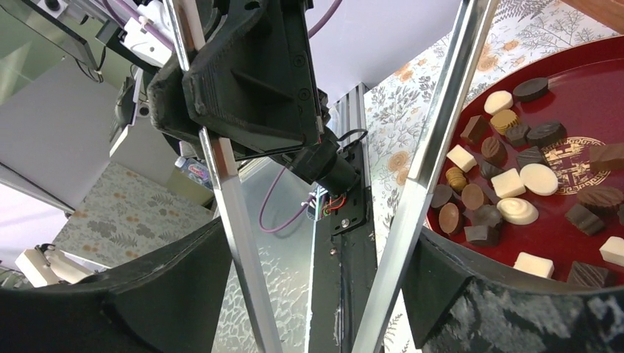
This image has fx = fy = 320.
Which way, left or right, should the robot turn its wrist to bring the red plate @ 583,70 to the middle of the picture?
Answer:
Right.
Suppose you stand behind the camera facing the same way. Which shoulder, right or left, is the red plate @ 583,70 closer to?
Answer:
Right.
